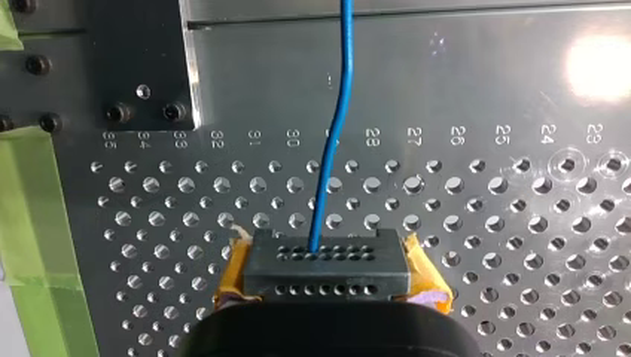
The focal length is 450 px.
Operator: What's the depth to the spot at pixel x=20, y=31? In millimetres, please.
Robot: 228
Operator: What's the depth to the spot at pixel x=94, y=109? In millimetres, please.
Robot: 236
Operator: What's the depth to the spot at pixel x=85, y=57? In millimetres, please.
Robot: 227
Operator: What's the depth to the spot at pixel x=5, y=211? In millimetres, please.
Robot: 264
